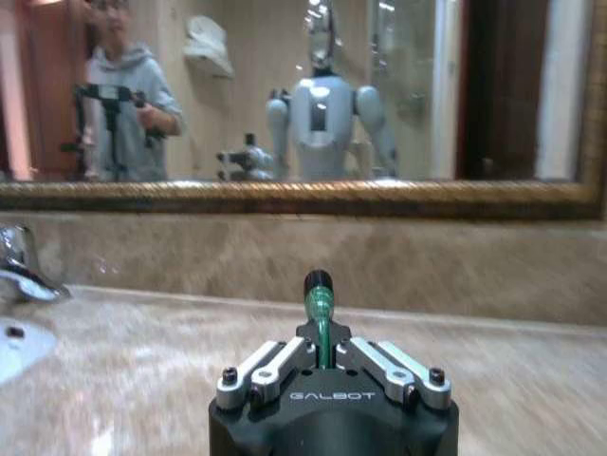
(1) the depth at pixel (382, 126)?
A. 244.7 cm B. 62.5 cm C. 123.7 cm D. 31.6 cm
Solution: C
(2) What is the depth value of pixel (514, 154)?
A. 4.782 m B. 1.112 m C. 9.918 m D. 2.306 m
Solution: B
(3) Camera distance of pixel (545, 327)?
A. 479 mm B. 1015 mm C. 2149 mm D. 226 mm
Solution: A
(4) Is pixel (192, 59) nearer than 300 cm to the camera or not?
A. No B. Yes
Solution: B
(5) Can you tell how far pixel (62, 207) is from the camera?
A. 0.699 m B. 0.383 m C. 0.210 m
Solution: A
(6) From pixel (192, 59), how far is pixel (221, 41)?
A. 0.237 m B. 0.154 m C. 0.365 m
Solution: A
